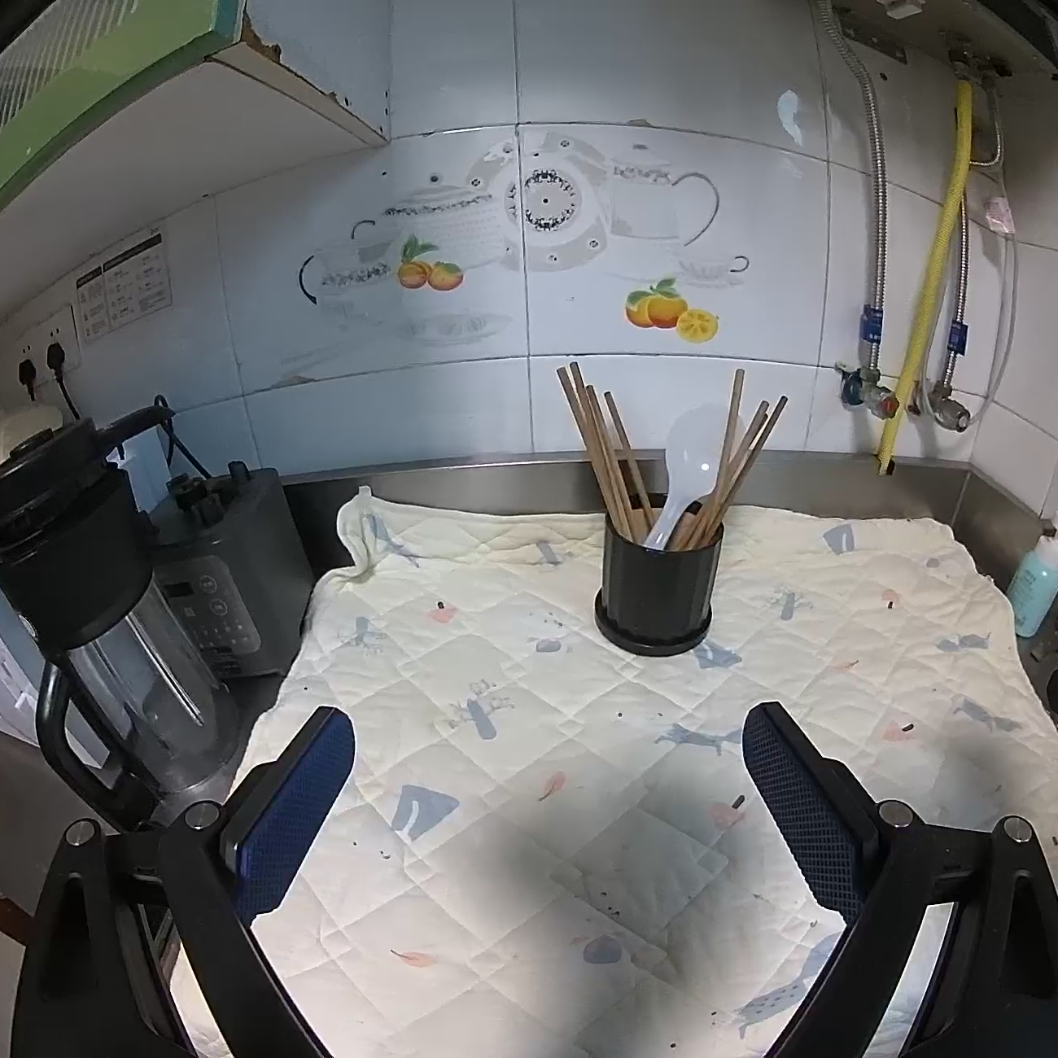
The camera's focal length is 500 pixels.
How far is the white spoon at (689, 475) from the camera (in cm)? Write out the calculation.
Real size ≈ 4.7 cm
Opposite edges: (665, 471), (715, 481)
Size in the image = √((715 − 665)² + (481 − 471)²) = 51 px
Depth = focal length × real size ÷ size in the image = 500 × 4.7 ÷ 51 = 46.1 cm
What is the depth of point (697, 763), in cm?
34.4
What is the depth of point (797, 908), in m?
0.237
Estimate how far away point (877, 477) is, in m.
0.541
